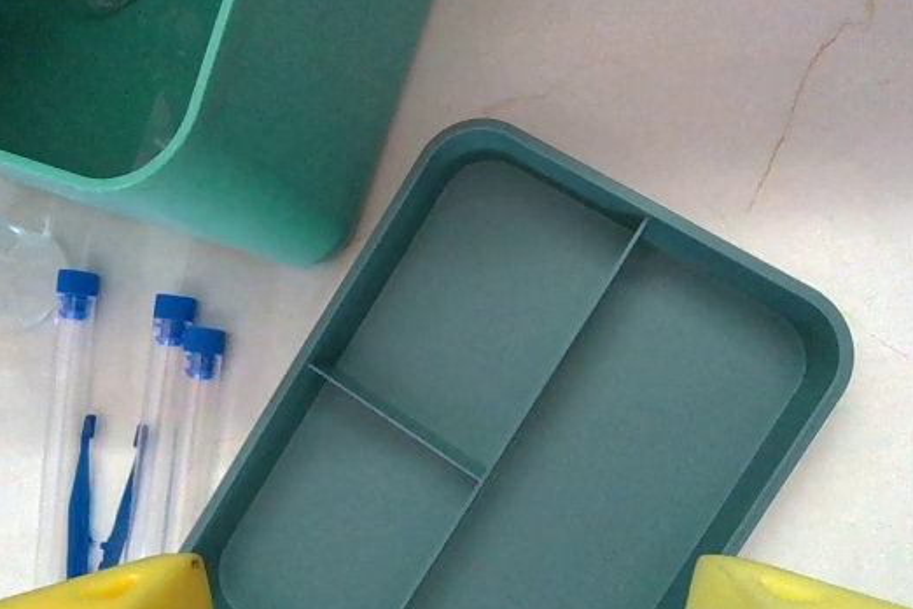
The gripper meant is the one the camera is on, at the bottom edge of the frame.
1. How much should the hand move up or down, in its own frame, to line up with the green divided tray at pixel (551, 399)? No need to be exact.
down by 6cm
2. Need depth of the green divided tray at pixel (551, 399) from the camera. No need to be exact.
25cm
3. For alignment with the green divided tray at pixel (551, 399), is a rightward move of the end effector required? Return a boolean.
true
